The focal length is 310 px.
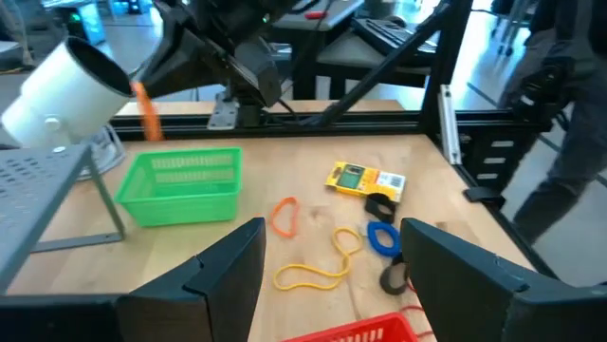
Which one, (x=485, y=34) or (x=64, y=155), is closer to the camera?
(x=64, y=155)

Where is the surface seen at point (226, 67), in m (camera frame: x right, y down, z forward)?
(-0.076, -0.100, 0.289)

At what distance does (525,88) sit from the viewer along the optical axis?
0.641m

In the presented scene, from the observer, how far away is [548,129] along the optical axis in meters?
0.656

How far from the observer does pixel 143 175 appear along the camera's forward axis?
1.466 feet

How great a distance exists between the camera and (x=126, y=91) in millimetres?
475

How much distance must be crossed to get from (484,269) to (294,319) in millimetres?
281

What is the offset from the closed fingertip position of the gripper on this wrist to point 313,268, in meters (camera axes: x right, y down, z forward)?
(-0.002, 0.091, 0.252)

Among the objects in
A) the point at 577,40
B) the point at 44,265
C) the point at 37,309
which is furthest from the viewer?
the point at 577,40

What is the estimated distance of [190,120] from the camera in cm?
63.1

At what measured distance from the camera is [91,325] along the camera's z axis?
3.5 centimetres

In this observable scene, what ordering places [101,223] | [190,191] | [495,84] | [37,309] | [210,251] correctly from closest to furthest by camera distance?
1. [37,309]
2. [210,251]
3. [101,223]
4. [190,191]
5. [495,84]

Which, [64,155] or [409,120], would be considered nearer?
[64,155]

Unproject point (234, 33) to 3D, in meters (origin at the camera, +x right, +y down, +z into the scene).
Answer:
(-0.067, -0.131, 0.285)

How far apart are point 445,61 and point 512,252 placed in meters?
0.340

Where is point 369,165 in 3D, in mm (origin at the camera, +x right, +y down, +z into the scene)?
(111, -15, 541)

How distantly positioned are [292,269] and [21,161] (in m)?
0.293

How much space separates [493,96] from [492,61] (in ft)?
3.616

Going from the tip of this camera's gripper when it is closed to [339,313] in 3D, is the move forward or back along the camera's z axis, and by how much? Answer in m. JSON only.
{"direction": "forward", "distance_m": 0.209}

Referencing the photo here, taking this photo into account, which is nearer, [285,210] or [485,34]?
[285,210]

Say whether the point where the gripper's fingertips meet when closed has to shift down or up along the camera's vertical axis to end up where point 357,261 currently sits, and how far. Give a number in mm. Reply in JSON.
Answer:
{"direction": "down", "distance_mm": 87}

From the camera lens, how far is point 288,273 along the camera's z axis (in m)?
0.358

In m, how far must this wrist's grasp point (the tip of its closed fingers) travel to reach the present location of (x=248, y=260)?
0.036

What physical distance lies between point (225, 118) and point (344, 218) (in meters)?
0.338

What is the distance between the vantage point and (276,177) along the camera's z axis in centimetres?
50.8

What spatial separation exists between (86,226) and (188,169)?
0.151 metres

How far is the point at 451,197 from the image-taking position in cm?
47.7
